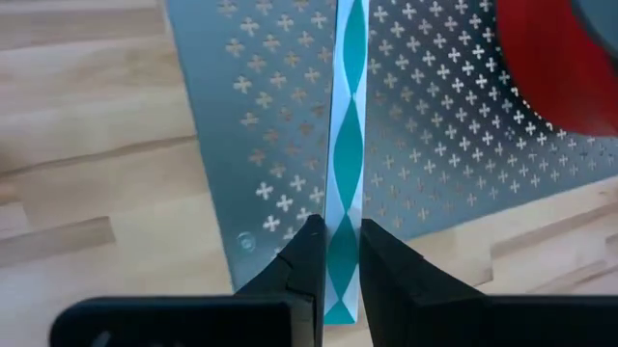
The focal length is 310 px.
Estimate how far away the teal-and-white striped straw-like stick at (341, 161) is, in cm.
9.5
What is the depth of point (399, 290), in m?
0.06
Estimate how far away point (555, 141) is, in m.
0.19
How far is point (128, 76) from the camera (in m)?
0.24
